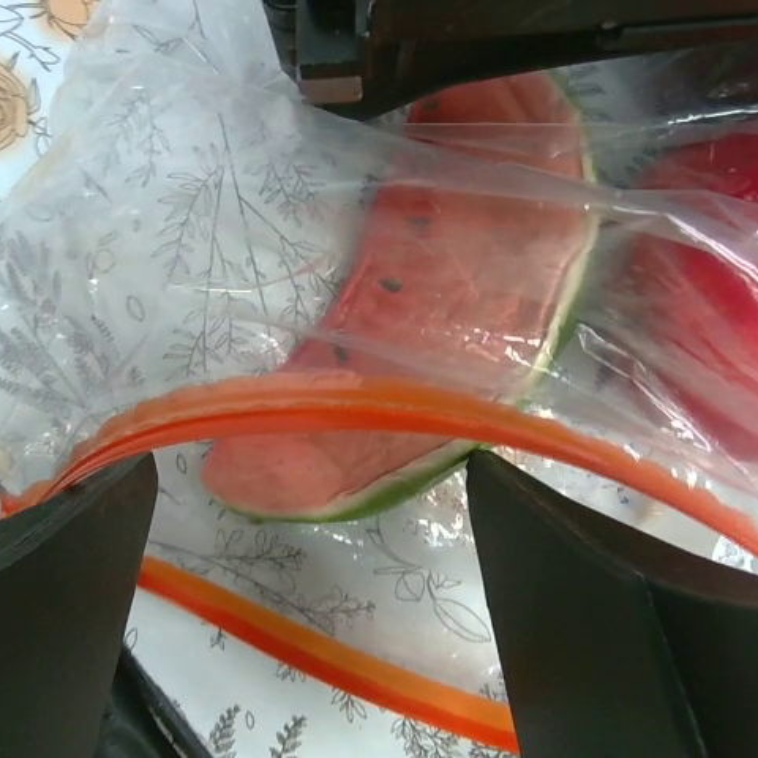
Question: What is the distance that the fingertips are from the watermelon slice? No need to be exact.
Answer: 7cm

